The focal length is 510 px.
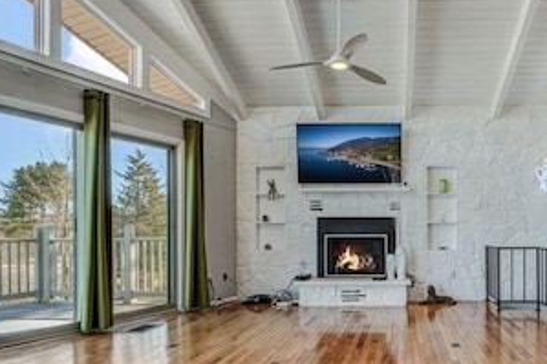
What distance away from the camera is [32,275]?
557 centimetres

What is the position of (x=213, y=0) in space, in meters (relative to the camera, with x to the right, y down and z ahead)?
(-0.60, -2.05, 6.41)

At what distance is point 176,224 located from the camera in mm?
7309

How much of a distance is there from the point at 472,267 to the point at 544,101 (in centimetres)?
282

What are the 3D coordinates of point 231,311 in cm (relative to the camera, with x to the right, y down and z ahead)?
(-51, 178, 703)

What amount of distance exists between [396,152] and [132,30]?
12.6 ft

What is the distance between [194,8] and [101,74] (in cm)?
131

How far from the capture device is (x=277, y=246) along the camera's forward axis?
326 inches

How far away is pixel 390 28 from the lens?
6324 millimetres

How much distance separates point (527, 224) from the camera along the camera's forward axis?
7259mm

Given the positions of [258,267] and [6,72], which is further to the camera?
[258,267]

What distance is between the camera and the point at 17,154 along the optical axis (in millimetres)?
5545

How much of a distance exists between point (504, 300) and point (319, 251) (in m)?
2.93

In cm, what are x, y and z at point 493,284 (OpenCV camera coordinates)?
(339, 158, 724)

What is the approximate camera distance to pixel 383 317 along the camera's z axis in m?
6.21

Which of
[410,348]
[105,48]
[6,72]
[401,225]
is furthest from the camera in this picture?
[401,225]

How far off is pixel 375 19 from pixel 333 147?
7.55 feet

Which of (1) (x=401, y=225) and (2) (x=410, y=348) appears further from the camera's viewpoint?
(1) (x=401, y=225)

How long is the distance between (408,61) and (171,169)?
3469mm

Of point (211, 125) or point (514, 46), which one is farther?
point (211, 125)

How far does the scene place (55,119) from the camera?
230 inches

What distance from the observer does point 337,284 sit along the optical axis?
731 cm

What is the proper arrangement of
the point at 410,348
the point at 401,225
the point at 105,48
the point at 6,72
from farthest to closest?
the point at 401,225 > the point at 105,48 > the point at 6,72 > the point at 410,348
